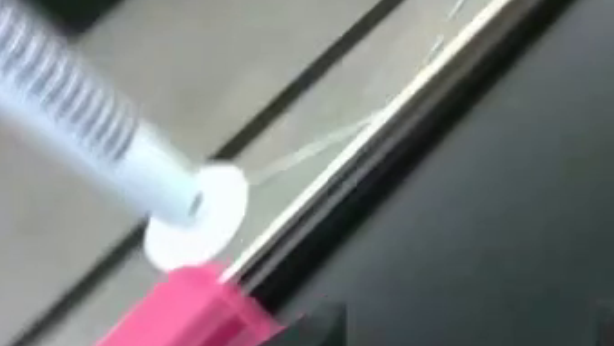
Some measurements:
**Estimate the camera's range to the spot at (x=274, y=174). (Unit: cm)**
Looks like 160.5 centimeters.

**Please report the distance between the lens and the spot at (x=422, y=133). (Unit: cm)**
Looks like 36.6 centimeters.

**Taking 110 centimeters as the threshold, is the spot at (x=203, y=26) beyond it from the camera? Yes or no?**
Yes.

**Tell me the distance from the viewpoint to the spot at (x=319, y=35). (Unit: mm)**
1869 millimeters.

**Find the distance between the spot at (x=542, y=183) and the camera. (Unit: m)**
About 0.315 meters.

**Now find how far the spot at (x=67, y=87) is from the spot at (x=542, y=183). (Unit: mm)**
approx 1115 millimeters

